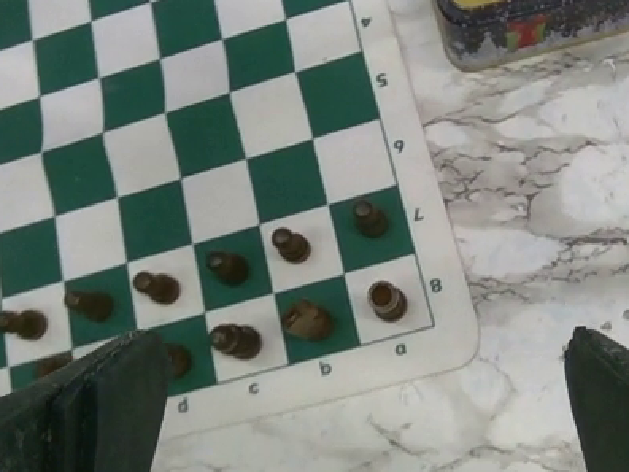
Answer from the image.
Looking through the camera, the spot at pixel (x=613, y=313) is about 0.31 m away.
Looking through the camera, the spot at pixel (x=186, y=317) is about 0.36 m away.
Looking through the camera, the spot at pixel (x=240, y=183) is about 0.37 m away.
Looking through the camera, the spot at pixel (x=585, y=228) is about 0.32 m away.
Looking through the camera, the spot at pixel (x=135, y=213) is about 0.38 m away.
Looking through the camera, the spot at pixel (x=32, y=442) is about 0.10 m away.
